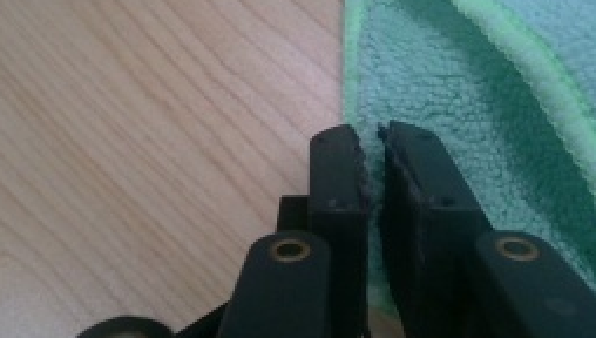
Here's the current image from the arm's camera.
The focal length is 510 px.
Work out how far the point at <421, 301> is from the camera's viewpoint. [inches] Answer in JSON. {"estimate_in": 2.9}
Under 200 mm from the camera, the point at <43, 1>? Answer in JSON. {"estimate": true}
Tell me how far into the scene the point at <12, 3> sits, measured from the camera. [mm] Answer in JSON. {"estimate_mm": 159}
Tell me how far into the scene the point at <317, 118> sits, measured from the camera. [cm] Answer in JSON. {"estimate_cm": 12.3}
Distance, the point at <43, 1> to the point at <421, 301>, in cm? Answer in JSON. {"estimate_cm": 14.6}
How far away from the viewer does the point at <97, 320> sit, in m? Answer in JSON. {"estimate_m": 0.116}
